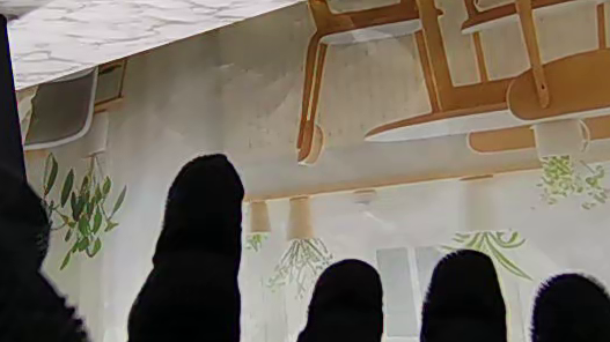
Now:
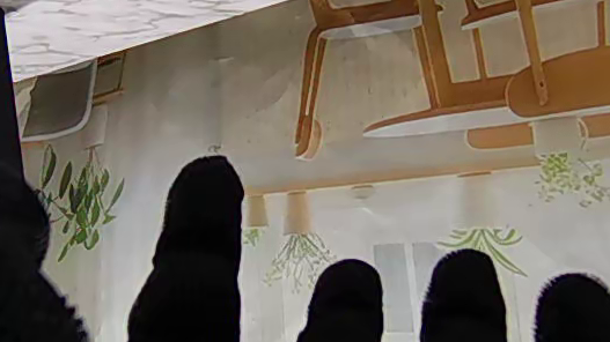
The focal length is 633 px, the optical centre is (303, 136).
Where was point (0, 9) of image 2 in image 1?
[2, 17]
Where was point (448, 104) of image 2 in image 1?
[449, 108]
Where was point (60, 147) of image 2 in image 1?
[62, 155]
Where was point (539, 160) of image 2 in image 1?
[542, 162]
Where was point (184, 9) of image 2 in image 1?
[186, 16]
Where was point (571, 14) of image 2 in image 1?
[571, 16]
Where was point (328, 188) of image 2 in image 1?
[330, 193]
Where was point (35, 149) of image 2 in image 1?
[37, 158]
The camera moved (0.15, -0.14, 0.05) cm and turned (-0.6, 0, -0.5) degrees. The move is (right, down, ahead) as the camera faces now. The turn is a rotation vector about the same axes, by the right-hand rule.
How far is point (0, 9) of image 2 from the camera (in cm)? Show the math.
Match in image 1: (2, 17)
Lens distortion: small
With the camera's turn undone = (2, 17) rotated by (0.6, 0, 0.5) degrees = (2, 7)
Disparity in x = 2 - 0 = 2 px, too small to triangulate
Depth by eye: about 47.7 cm
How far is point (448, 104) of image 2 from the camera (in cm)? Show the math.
Match in image 1: (449, 108)
Lens distortion: small
With the camera's turn undone = (449, 108) rotated by (0.6, 0, 0.5) degrees = (449, 103)
Disparity in x = 449 - 448 = 1 px, too small to triangulate
Depth by eye: about 66.7 cm
